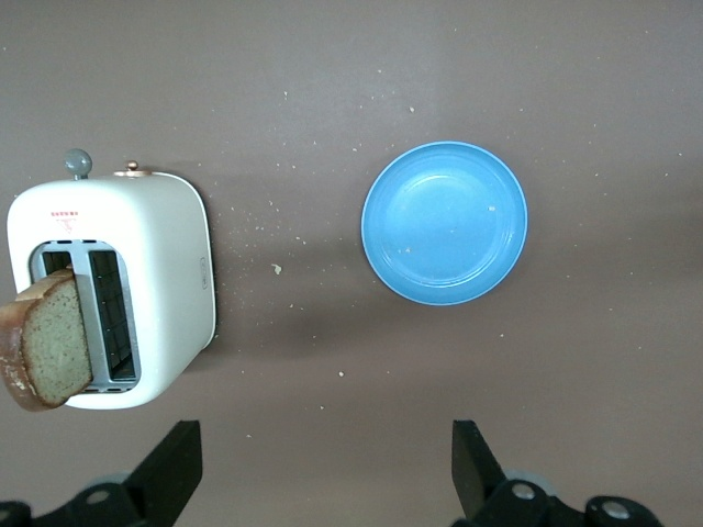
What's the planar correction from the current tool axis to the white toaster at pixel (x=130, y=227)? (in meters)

left 0.188 m / up 0.079 m

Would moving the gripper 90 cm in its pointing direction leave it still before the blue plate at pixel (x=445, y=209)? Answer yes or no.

no

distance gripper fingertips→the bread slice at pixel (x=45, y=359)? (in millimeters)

305 mm

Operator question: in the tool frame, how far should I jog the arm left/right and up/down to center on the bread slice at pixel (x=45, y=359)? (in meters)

left 0.245 m / down 0.029 m

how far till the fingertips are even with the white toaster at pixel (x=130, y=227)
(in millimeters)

215 mm

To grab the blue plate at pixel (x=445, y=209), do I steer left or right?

right

